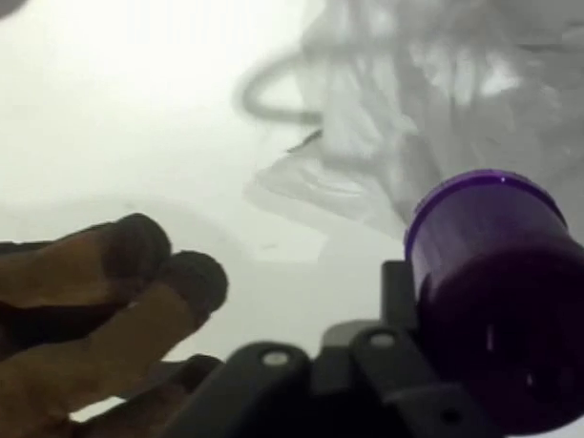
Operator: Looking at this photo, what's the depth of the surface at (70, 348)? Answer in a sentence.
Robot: The z-distance from the camera to the surface at (70, 348) is 28 cm.
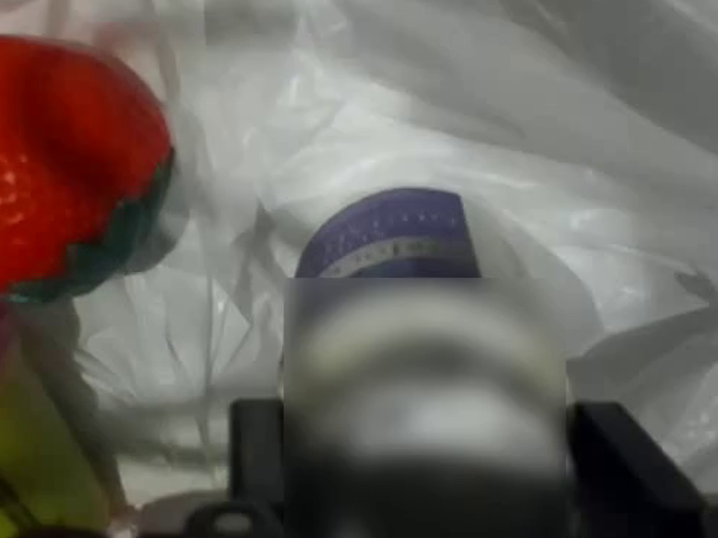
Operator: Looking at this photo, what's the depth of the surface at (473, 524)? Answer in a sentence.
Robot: The z-distance from the camera to the surface at (473, 524) is 15 cm.
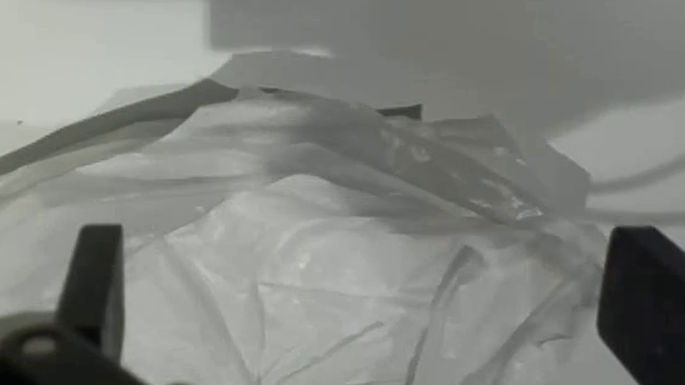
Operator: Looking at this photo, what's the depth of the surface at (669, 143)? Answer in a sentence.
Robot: The z-distance from the camera to the surface at (669, 143) is 41 cm.
